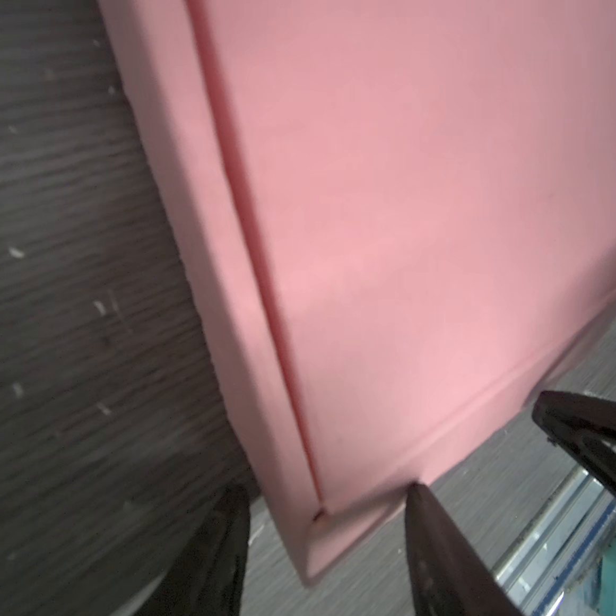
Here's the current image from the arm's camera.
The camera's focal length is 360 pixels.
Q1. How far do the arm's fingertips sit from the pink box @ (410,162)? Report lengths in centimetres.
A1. I estimate 8.2 centimetres.

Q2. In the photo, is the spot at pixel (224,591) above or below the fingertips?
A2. The spot at pixel (224,591) appears below the fingertips in the photo.

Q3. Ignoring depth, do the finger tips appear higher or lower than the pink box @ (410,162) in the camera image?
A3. In the camera image, the finger tips appear lower than the pink box @ (410,162).

